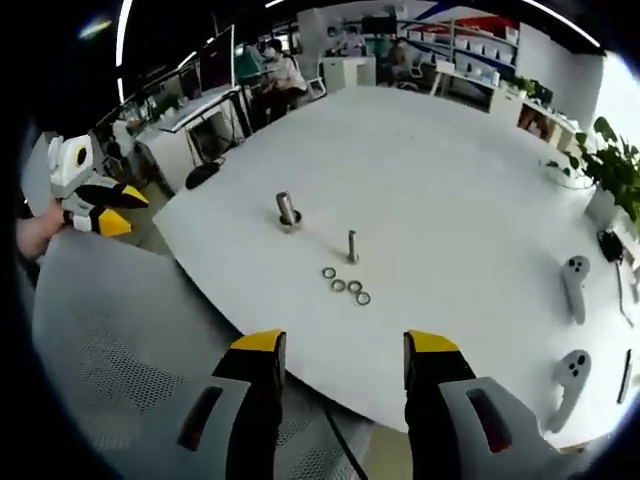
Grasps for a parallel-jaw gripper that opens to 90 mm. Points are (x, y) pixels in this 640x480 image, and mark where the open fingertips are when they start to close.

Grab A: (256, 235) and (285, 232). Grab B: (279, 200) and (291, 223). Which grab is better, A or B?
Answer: B

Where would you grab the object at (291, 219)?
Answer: [[274, 209], [301, 209]]

